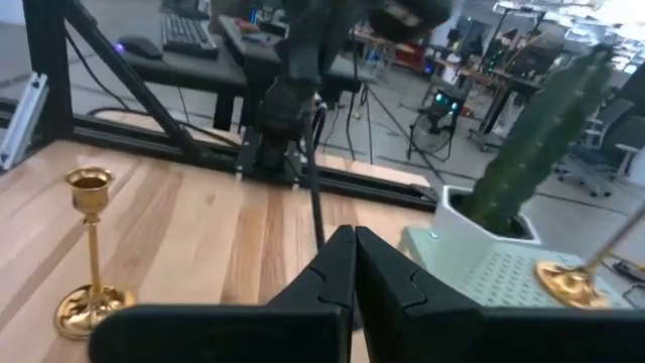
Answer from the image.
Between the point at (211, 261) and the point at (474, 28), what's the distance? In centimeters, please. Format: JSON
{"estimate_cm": 480.9}
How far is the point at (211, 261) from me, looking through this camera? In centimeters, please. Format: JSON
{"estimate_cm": 42.0}
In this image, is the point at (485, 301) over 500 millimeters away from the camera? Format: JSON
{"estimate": false}
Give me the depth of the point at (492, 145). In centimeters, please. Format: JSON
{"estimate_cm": 426.8}
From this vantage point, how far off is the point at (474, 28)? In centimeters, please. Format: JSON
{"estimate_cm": 421.1}
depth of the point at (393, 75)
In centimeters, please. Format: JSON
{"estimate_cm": 466.5}
